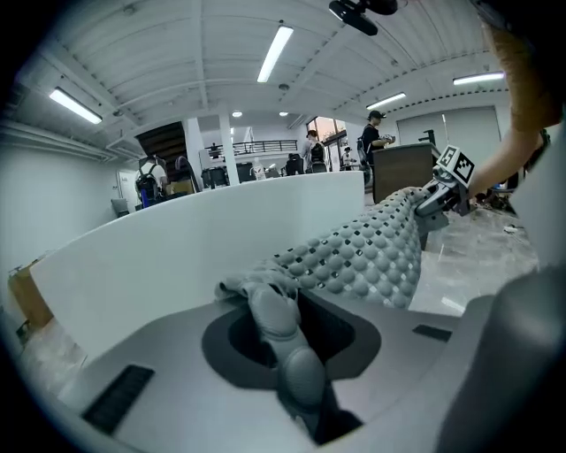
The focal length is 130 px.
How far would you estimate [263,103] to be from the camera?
2547 mm
